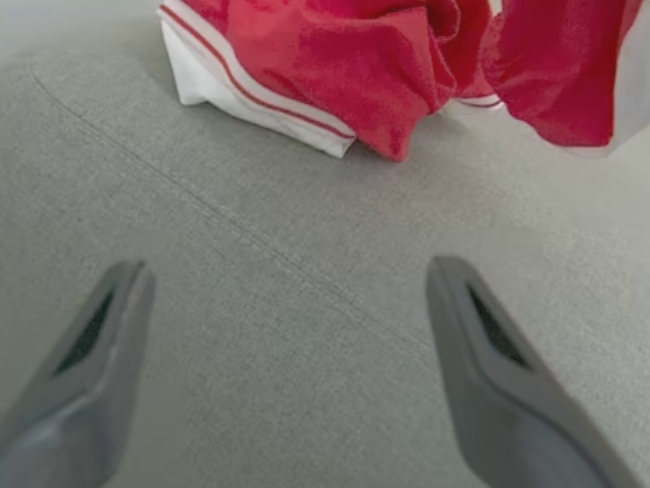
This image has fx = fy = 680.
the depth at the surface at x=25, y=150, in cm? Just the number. 37.6
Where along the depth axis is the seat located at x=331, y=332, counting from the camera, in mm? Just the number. 353
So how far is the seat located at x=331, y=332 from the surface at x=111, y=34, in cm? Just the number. 24.5
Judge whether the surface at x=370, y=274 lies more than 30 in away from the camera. no
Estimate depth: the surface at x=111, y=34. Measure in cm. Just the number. 43.1
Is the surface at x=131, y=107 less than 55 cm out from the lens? yes
